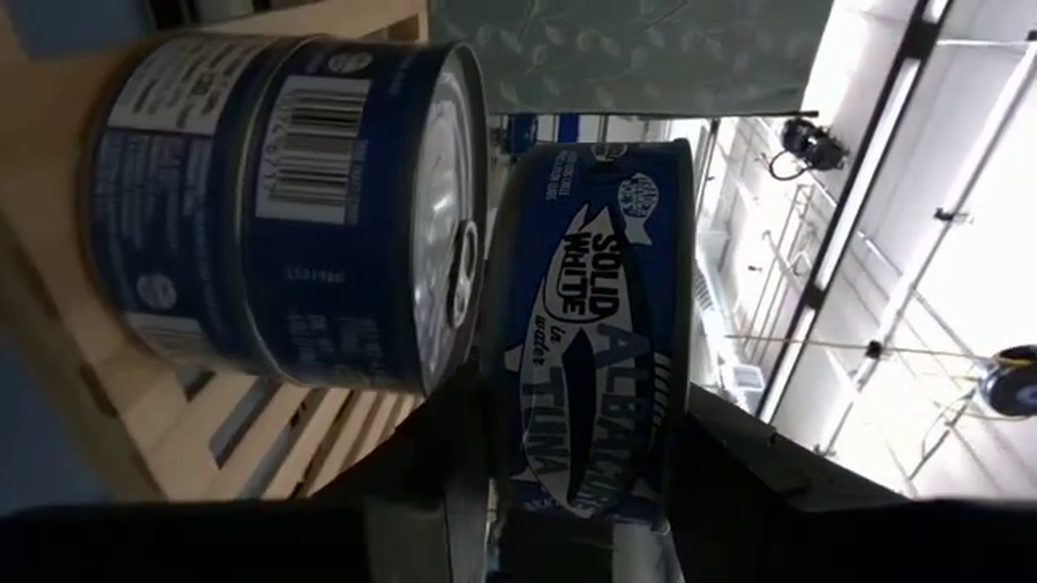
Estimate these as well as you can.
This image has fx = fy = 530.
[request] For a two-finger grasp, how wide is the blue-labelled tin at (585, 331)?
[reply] 3.3 centimetres
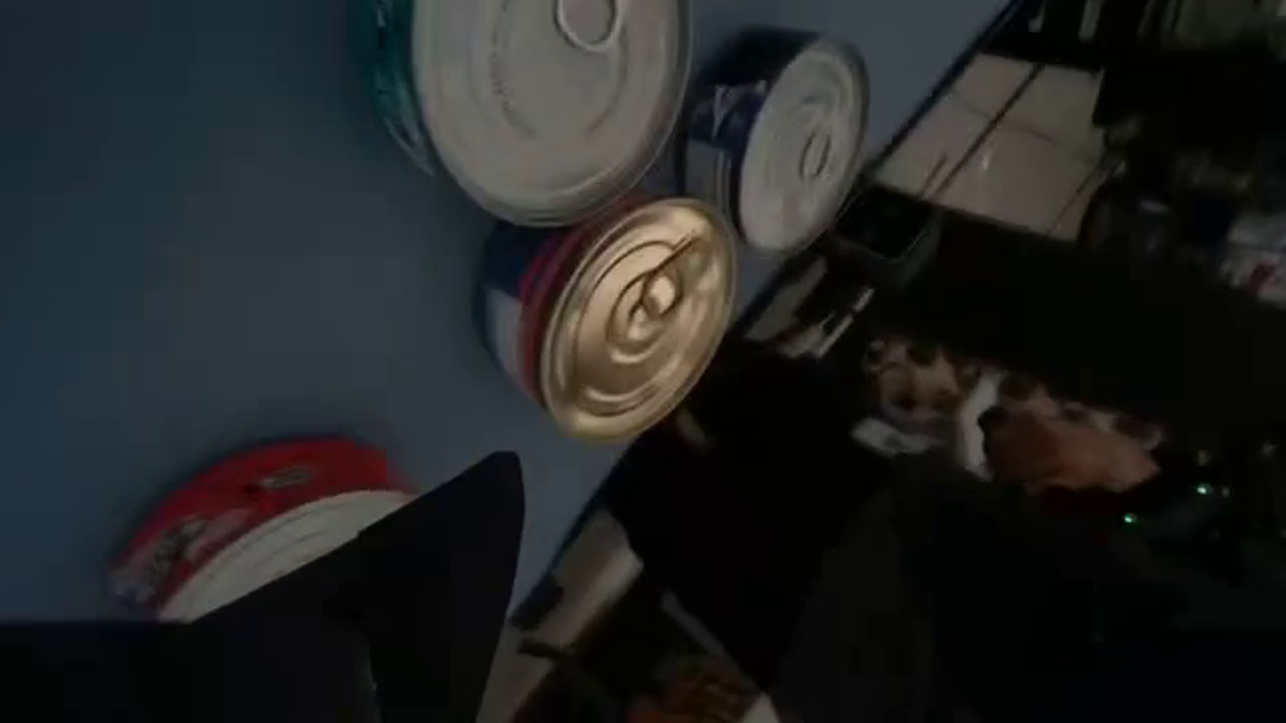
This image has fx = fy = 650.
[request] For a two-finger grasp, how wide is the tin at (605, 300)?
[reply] 8.9 centimetres
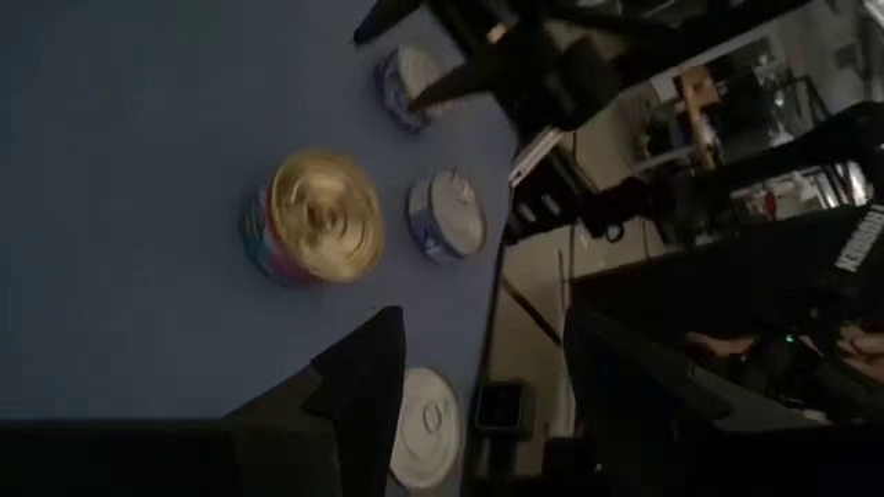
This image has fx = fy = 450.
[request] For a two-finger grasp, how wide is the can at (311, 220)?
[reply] 8.6 centimetres
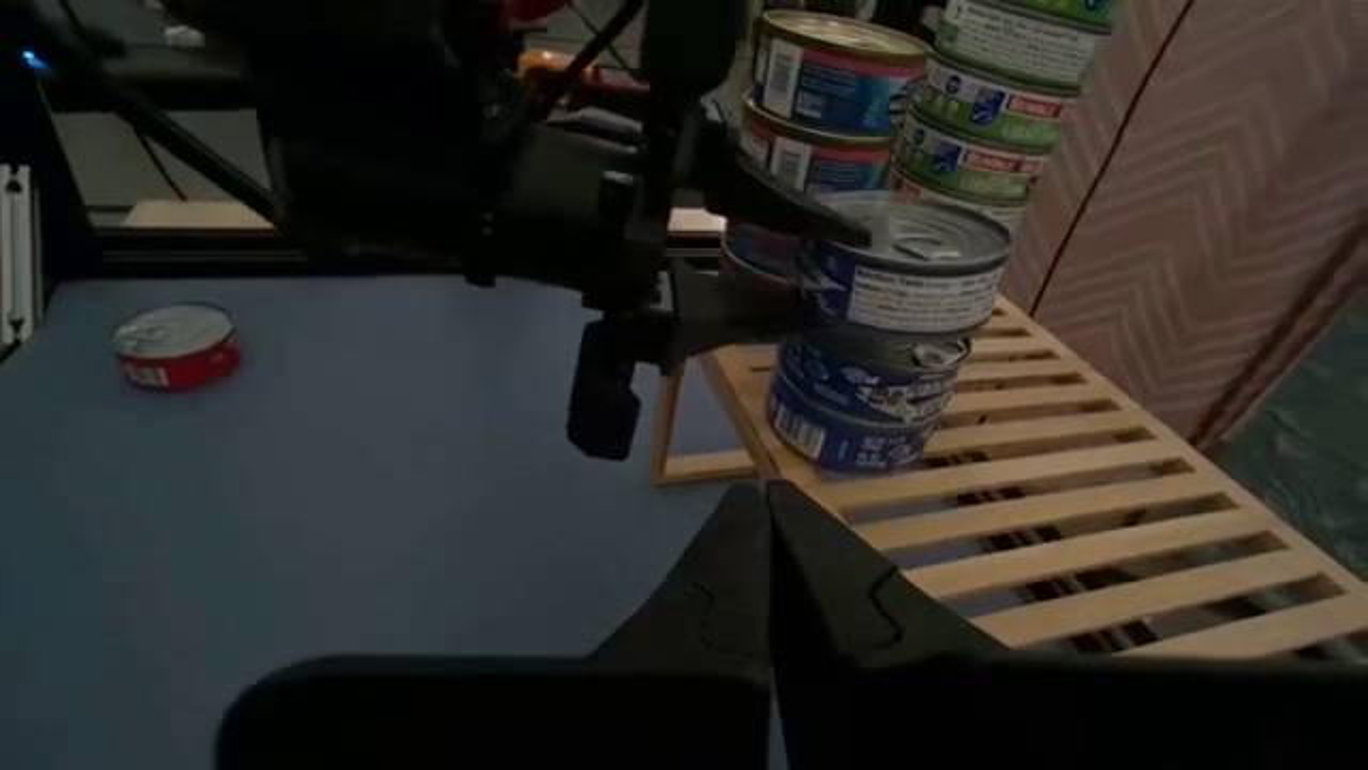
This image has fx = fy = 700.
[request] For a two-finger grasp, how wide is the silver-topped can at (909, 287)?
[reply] 8.1 centimetres
